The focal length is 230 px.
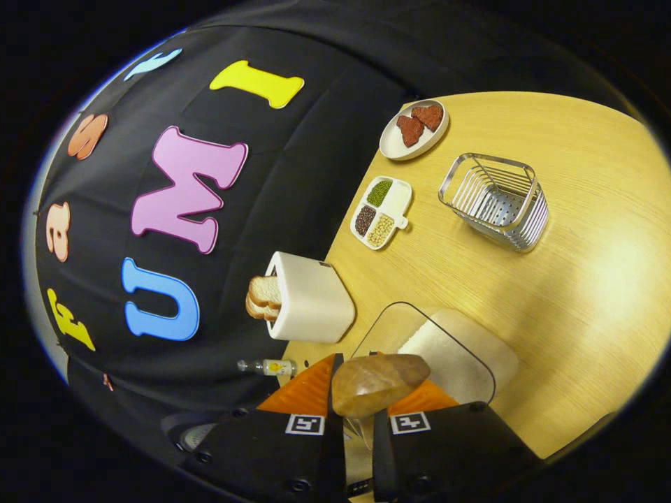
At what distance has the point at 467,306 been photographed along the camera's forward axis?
0.257 meters

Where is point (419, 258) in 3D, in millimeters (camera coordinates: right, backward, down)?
(141, -358, 12)

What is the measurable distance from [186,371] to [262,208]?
2.548ft

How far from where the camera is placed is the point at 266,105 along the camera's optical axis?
52.2 centimetres

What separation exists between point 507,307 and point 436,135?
36.6cm

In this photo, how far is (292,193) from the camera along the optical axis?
2.094 feet

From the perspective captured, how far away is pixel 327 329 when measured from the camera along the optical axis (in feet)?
1.408

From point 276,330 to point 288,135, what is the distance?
0.597m

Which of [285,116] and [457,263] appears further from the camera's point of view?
[285,116]

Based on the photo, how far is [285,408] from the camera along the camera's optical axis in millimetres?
65

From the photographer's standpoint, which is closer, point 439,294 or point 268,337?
point 439,294

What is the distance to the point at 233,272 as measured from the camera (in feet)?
2.071

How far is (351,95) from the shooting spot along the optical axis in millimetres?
612

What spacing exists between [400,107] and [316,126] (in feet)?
1.288

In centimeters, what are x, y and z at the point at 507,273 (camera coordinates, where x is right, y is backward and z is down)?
(21.5, -22.0, 3.0)

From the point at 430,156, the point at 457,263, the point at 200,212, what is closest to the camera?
the point at 457,263

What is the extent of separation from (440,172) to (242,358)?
0.901 metres

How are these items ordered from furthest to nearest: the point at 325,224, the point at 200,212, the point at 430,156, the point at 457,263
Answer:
1. the point at 325,224
2. the point at 200,212
3. the point at 430,156
4. the point at 457,263

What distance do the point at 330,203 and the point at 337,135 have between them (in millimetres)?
264

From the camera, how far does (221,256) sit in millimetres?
604

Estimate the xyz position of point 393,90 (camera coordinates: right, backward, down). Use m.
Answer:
(0.215, -0.664, -0.759)

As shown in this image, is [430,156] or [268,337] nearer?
[430,156]

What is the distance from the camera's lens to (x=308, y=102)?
1.864 feet
